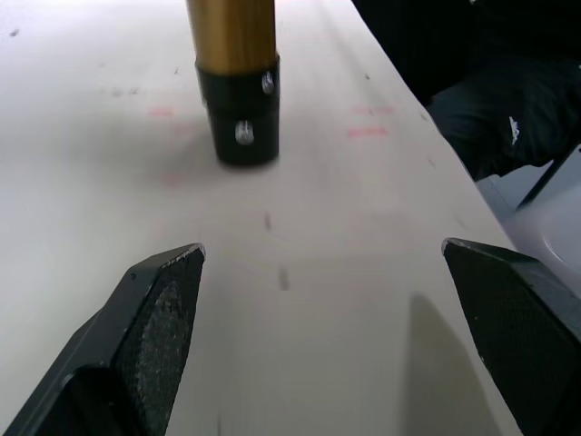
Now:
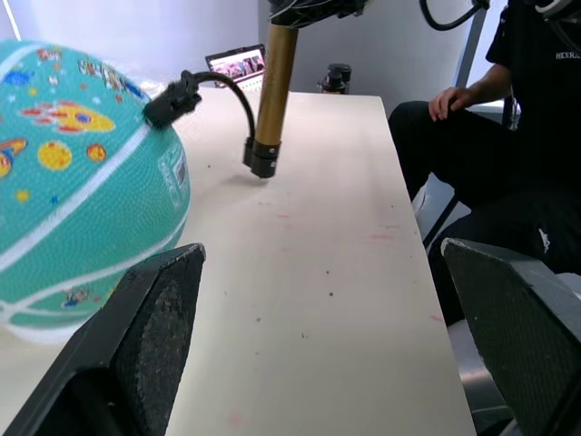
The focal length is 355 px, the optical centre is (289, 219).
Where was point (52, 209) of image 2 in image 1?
out of view
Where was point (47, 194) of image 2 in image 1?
out of view
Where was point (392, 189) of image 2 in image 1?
[364, 56]
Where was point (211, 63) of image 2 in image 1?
out of view
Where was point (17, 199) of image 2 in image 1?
out of view
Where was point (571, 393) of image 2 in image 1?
on the gripper
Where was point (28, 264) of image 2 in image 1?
out of view
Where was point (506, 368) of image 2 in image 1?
on the gripper
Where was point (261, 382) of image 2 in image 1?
out of view
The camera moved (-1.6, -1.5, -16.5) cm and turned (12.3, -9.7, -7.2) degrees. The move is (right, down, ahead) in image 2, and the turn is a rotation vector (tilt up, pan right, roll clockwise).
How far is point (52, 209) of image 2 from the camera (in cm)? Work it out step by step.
Match in image 1: out of view, so can't triangulate
Estimated depth: about 16.7 cm
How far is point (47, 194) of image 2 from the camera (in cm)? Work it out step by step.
Match in image 1: out of view, so can't triangulate
Estimated depth: about 16.5 cm
